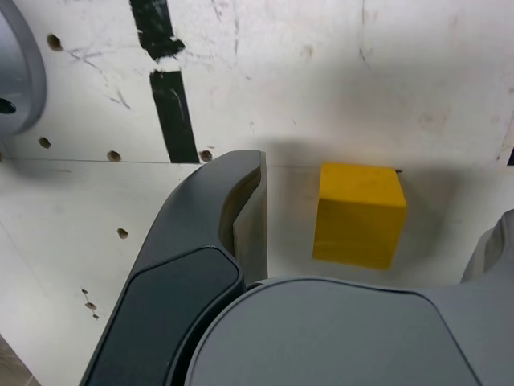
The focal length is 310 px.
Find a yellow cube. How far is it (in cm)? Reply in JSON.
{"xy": [361, 204], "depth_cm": 13.9}
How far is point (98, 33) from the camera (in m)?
0.162
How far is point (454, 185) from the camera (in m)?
0.165
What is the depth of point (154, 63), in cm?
16.4
